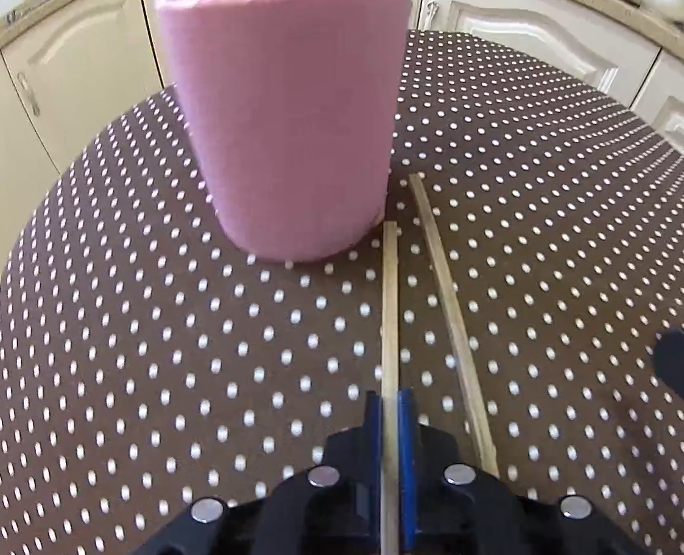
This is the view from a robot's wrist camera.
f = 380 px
Q1. Could you tell me how far apart the surface at (515,0) and the surface at (322,352) really are? I need it in cm.
A1. 61.8

Q2. Could you tell me how far apart the surface at (525,74) and the surface at (488,167) really are? I need it in cm.
A2. 16.3

Q3. Could you tell me how far apart the surface at (624,297) and the surface at (376,464) really are? I need it in cm.
A3. 15.4

Q4. What's the camera's distance to the surface at (322,352)? I need it in cm.
A4. 13.4

Q5. delta depth the surface at (488,167) vs the surface at (376,464)? I need it in cm.
A5. 11.0

Q6. Tell me the distance from the viewpoint to the surface at (525,74). I need it in cm.
A6. 27.0

